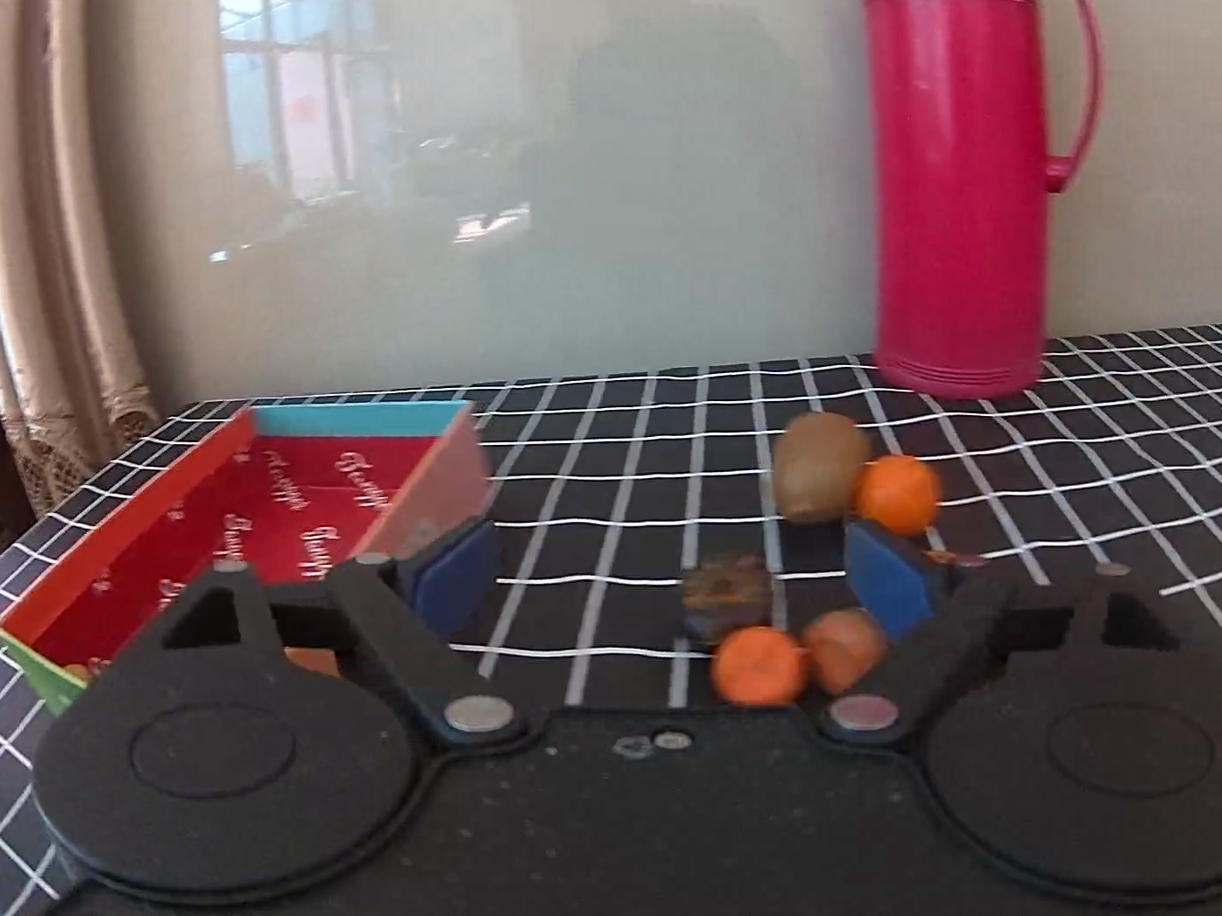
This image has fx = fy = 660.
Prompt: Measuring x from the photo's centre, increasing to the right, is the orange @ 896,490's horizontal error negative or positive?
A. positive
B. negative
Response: A. positive

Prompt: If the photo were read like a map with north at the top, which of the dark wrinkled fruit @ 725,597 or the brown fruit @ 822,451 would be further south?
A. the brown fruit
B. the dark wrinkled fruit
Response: B. the dark wrinkled fruit

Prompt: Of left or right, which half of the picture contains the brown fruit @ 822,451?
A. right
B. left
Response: A. right

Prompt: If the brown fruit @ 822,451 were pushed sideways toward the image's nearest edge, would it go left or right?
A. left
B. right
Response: B. right

